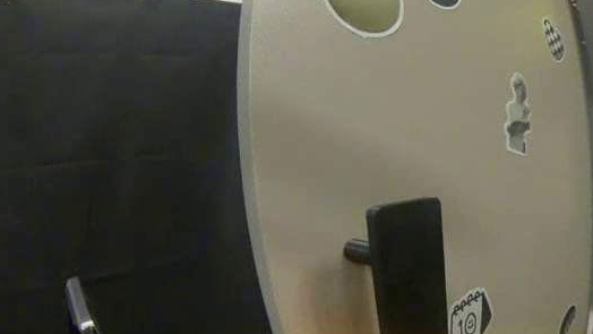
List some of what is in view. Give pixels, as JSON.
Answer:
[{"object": "door", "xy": [426, 96]}]

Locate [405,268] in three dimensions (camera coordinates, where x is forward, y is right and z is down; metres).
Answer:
(0.108, 0.034, 0.037)

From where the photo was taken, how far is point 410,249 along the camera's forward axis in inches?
4.27

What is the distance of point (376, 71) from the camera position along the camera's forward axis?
14.5cm

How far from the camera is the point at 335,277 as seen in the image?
129mm

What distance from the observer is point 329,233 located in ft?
0.428

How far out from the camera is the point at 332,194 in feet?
0.436

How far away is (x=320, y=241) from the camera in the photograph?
128 mm

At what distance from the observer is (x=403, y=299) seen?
10.8 centimetres

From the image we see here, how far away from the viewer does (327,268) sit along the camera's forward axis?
0.419ft

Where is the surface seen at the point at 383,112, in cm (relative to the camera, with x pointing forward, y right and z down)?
(14.5, 3.5, -2.6)
